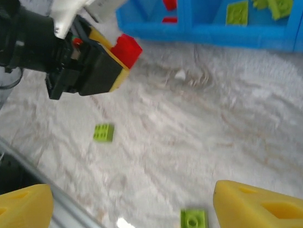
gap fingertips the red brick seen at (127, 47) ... 21 centimetres
